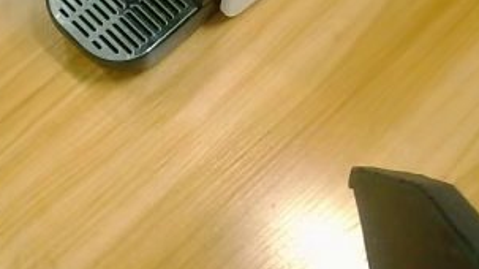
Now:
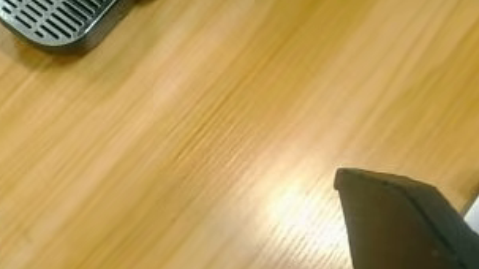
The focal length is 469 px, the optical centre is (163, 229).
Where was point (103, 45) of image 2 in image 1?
[162, 64]
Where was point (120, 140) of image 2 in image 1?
[169, 172]
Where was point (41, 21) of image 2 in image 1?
[101, 30]
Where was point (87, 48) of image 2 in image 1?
[145, 66]
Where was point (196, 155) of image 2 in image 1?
[250, 202]
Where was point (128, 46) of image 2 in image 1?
[189, 69]
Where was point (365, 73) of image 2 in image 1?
[442, 136]
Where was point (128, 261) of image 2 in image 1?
out of view
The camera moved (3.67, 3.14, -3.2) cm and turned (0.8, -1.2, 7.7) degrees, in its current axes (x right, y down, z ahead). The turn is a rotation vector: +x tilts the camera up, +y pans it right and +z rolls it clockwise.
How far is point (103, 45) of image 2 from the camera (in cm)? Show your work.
In image 1: (162, 64)
Lens distortion: small
With the camera's turn undone = (162, 64) rotated by (-0.8, 1.2, -7.7) degrees = (150, 72)
Shift in x = 150 − 103 = 47 px
Pixels from centre = 150 − 163 = -13 px
Depth = (focal length × move right − pixels from centre × move ahead) / shift = (469 × 3.67 − (-13) × (-3.2)) / 47 = (1721.23 − 41.6) / 47 = 1679.63 / 47 = 35.7 cm
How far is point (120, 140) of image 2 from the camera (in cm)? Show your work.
In image 1: (169, 172)
Lens distortion: small
With the camera's turn undone = (169, 172) rotated by (-0.8, 1.2, -7.7) degrees = (172, 178)
Shift in x = 172 − 120 = 52 px
Pixels from centre = 172 − 163 = 9 px
Depth = (focal length × move right − pixels from centre × move ahead) / shift = (469 × 3.67 − 9 × (-3.2)) / 52 = (1721.23 − (-28.8)) / 52 = 1750.03 / 52 = 33.7 cm
